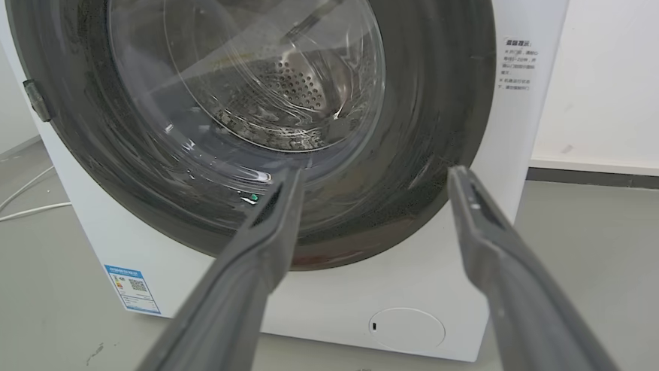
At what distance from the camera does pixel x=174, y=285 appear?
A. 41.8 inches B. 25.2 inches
B.
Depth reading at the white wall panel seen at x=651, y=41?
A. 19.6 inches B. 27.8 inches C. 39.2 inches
B.
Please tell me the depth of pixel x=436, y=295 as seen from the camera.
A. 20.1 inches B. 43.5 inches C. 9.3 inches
A.
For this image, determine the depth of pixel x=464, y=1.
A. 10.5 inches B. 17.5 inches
A.
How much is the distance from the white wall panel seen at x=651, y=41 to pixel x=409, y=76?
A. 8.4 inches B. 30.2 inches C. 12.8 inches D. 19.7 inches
B.
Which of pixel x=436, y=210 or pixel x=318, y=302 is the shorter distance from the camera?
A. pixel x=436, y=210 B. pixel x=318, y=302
A.
